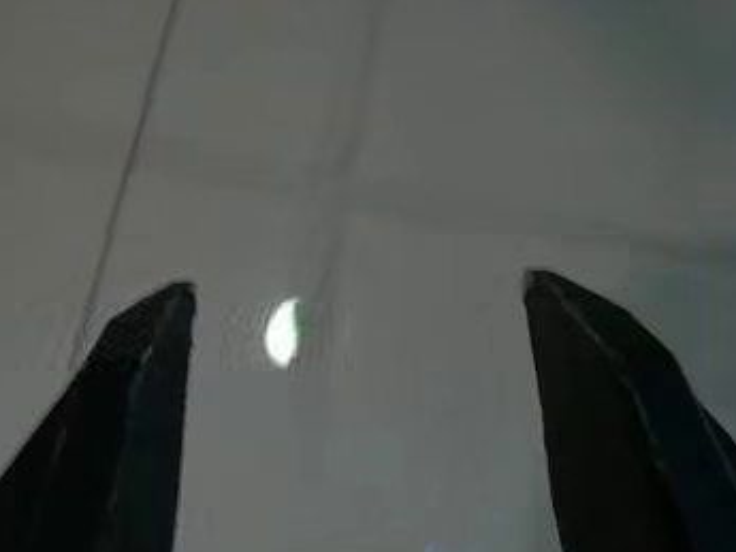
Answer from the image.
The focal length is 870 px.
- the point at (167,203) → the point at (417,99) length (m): 0.24
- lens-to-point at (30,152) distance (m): 0.78
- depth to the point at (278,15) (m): 0.79
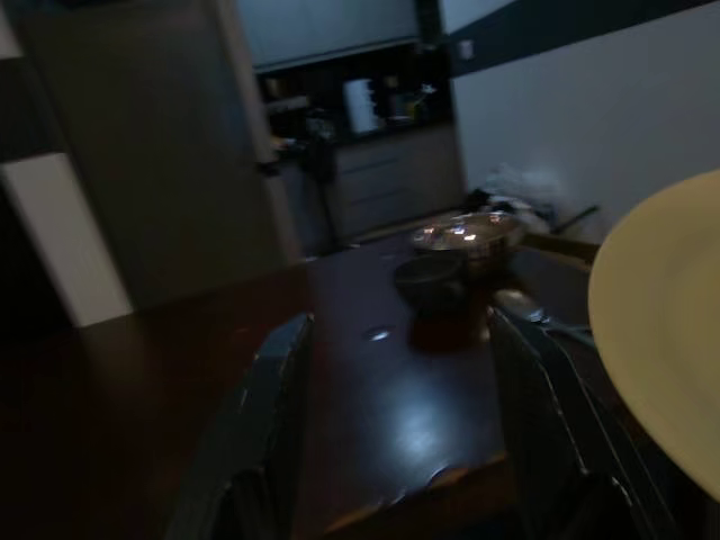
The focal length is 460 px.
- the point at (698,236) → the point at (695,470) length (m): 0.13
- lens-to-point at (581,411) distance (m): 0.07
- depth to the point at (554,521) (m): 0.08
